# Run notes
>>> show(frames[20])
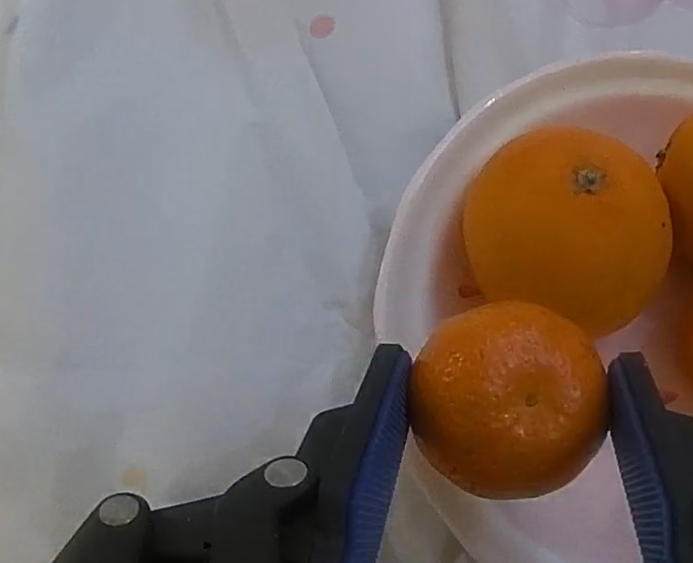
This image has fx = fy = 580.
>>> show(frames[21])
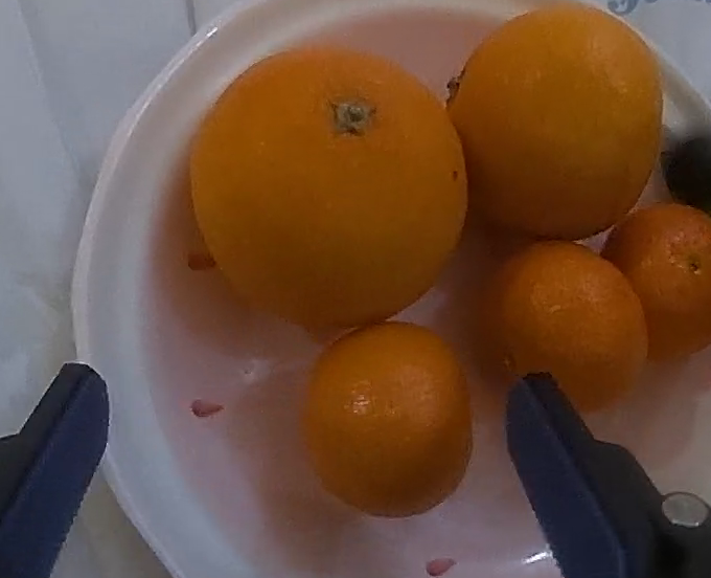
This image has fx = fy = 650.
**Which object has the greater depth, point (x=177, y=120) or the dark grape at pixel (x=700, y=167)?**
dark grape at pixel (x=700, y=167)

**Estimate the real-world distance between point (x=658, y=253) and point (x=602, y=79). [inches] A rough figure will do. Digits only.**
2

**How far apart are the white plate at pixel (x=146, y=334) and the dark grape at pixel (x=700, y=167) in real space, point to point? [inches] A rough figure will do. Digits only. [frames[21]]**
6

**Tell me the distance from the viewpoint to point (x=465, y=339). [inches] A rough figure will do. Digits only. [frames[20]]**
4

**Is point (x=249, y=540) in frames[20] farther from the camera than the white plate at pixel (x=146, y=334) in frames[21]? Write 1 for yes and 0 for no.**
0

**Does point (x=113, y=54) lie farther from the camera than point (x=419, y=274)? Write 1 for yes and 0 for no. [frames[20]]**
1

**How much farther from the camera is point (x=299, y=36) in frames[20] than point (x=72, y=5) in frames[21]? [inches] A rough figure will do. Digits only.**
2

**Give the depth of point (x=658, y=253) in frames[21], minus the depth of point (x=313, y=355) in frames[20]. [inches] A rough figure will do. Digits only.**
-1

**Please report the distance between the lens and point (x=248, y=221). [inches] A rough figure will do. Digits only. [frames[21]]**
5

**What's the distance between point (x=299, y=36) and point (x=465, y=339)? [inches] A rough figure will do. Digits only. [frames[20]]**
6

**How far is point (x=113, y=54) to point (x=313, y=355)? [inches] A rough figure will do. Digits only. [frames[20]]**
6

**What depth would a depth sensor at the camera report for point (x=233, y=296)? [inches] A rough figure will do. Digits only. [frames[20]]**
7

